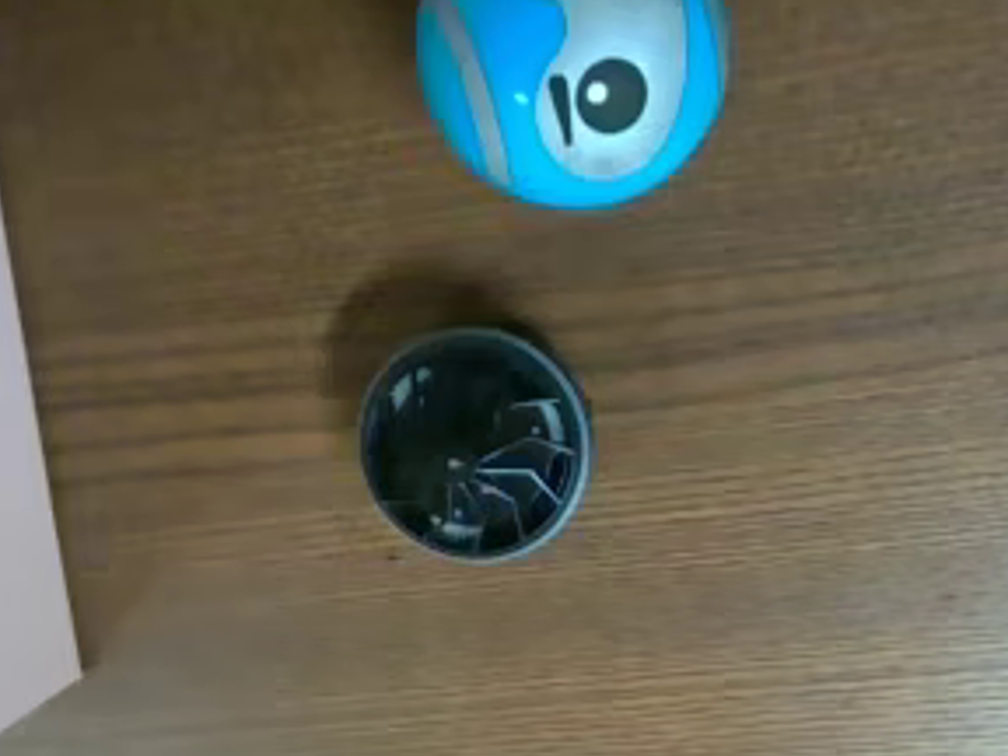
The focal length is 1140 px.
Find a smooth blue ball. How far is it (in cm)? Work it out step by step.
Pixel: (568, 12)
Opposite edges: (418, 52), (726, 52)
Span in the image = 726 − 418 = 308 px
Actual span ≈ 5.7 cm
Depth = focal length × actual span ÷ span in the image = 1140 × 5.7 ÷ 308 = 21.1 cm
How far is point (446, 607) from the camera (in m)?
0.29
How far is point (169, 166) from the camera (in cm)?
26.6
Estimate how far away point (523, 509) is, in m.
0.25
